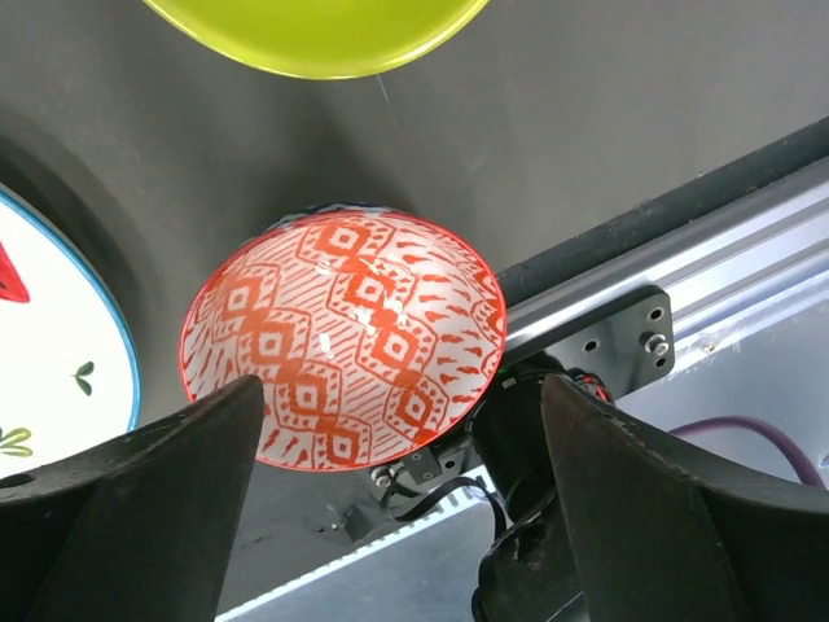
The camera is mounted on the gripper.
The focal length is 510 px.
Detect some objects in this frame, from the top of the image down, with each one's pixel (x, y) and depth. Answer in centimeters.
1. yellow-green bowl: [310, 39], 12.9 cm
2. white plate with blue rim: [70, 379], 21.1 cm

